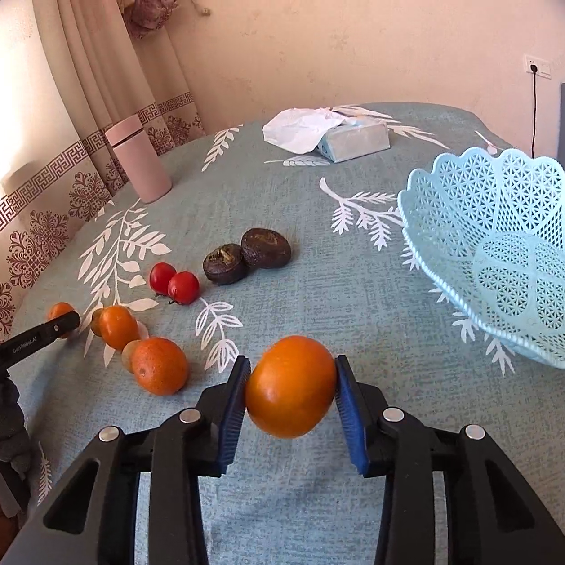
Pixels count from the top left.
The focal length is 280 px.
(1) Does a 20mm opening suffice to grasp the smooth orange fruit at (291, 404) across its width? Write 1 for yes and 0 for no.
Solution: 0
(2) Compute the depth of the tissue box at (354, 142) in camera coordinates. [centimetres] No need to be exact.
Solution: The distance from the camera to the tissue box at (354, 142) is 31cm.
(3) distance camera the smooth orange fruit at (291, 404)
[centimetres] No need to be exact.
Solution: The z-distance from the camera to the smooth orange fruit at (291, 404) is 9cm.
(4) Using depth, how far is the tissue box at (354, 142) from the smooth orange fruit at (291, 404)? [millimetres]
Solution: Measured in 3D, the distance from the tissue box at (354, 142) to the smooth orange fruit at (291, 404) is 331mm.
